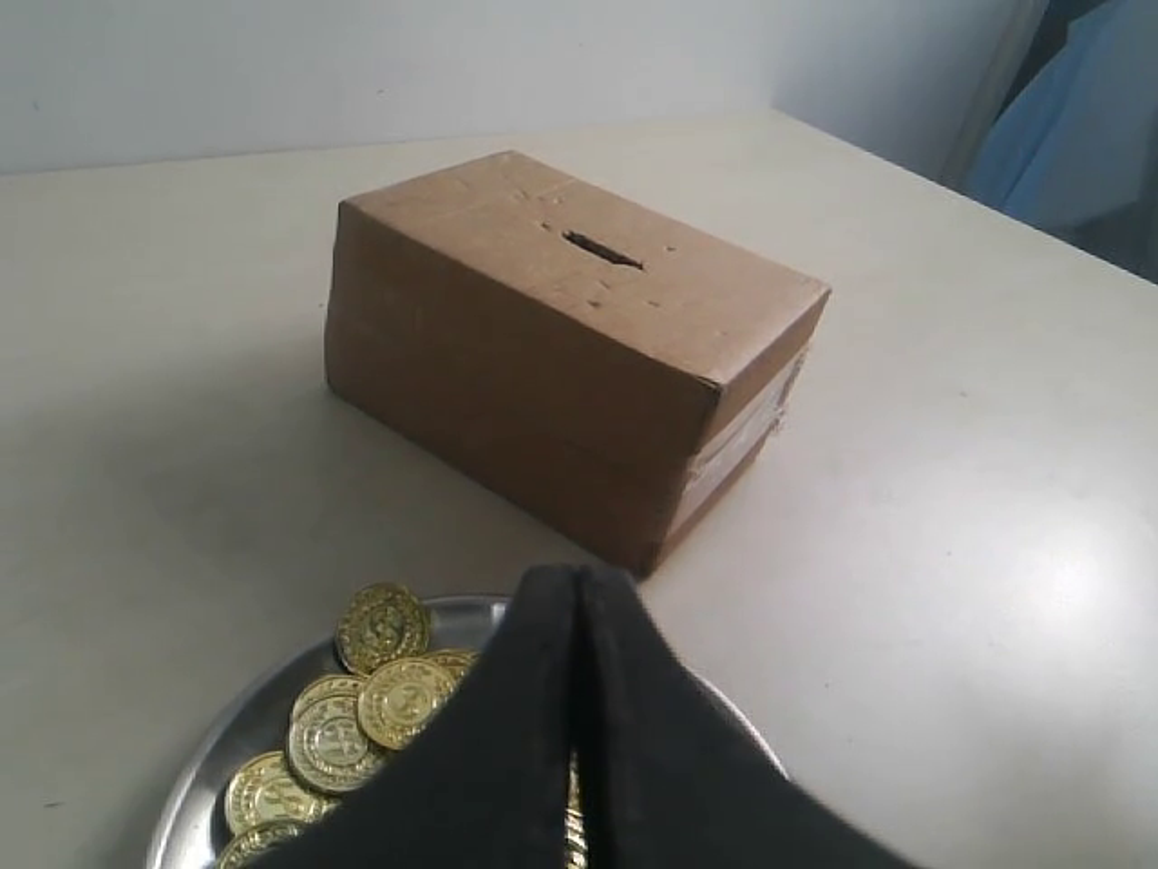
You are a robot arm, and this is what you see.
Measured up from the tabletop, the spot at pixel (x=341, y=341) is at 1.4 inches.
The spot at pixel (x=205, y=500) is 0.0 inches above the tabletop.
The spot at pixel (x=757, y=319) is 4.2 inches above the tabletop.
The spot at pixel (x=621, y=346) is 4.1 inches above the tabletop.
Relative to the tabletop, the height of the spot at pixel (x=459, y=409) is 1.4 inches.
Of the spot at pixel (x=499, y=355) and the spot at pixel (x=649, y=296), the spot at pixel (x=649, y=296) is higher.
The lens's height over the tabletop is 10.9 inches.
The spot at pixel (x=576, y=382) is 3.2 inches above the tabletop.
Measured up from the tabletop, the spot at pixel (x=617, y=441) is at 2.5 inches.
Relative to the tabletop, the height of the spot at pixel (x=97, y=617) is 0.0 inches.
